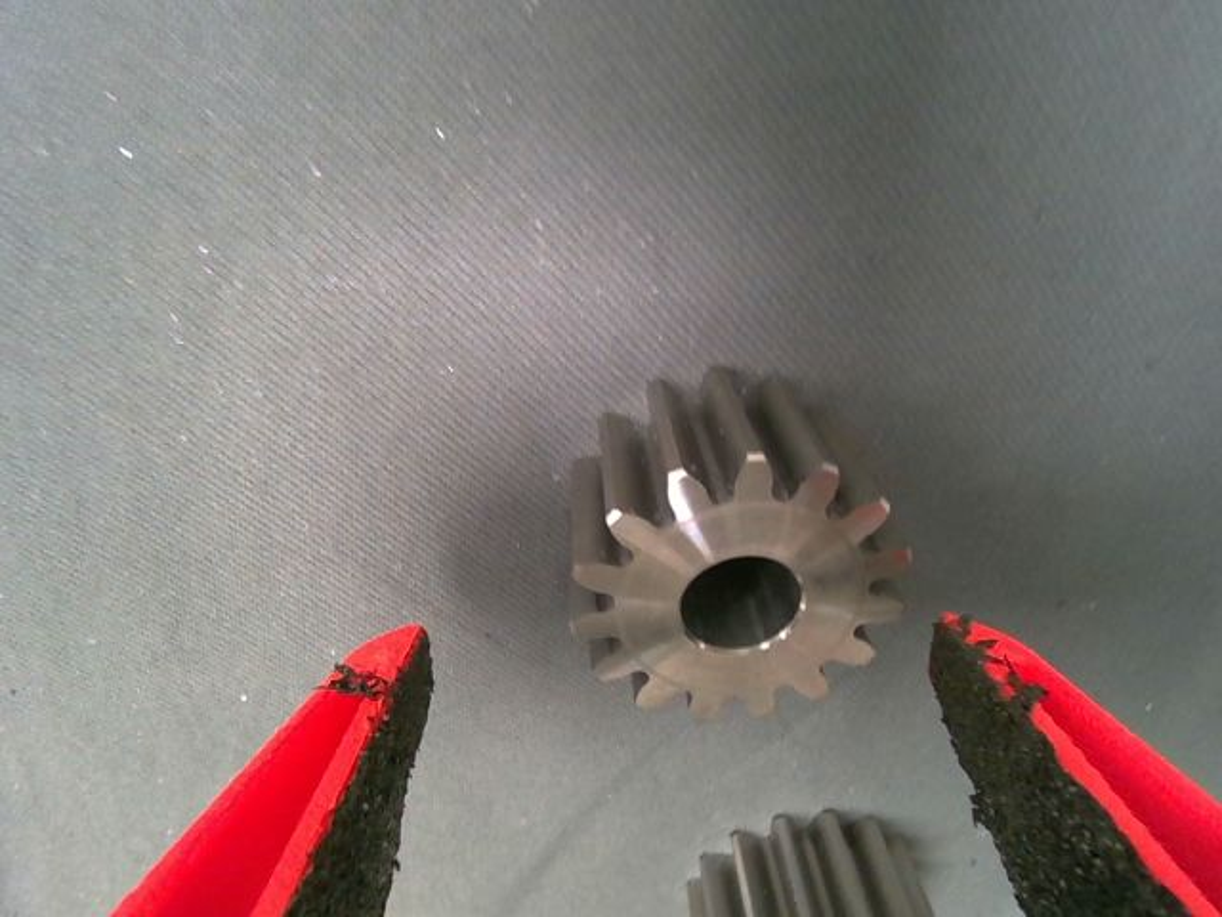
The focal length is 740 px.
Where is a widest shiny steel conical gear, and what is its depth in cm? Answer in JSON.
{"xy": [694, 505], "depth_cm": 8.3}
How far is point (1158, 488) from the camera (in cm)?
11.7
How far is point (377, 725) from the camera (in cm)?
7.2
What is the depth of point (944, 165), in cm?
9.0
